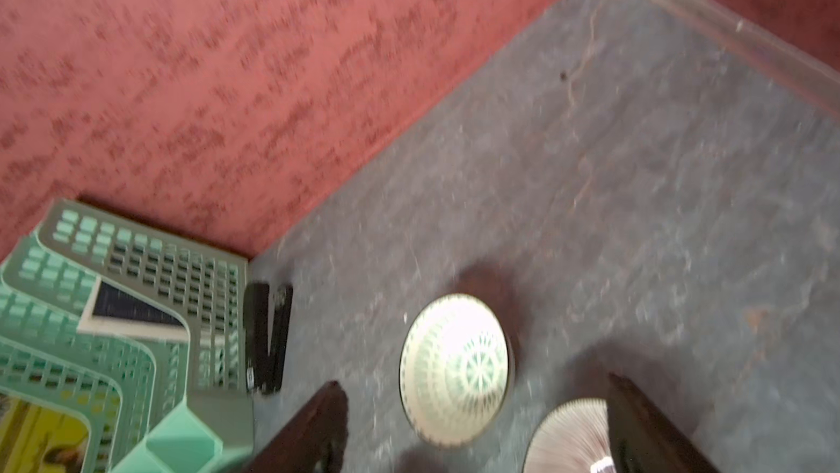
| side shift to align with the cream lattice bowl located at (454, 364) | 20 millimetres to the left |
| the cream lattice bowl located at (454, 364) offset from the fingertips along pointing direction | 200 millimetres |
